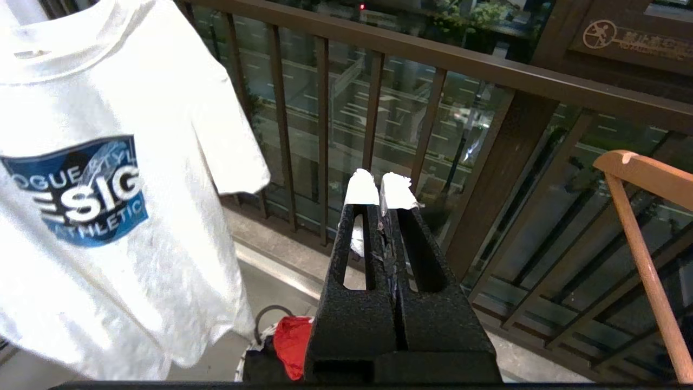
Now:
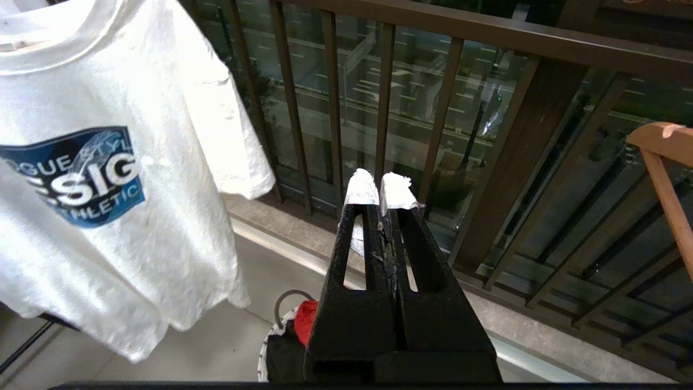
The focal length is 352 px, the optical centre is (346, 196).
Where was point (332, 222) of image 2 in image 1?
[315, 239]
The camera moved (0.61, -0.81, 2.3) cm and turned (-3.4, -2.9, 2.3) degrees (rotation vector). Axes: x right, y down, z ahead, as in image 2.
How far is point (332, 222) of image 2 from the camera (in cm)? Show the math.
Same point in image 1: (315, 239)
Lens distortion: small
Without the rotation = (315, 239) rotated by (3.4, 2.9, -2.3) degrees = (334, 219)
Disparity in y = 219 - 222 = -3 px, too small to triangulate
Depth by eye ≈ 124.5 cm
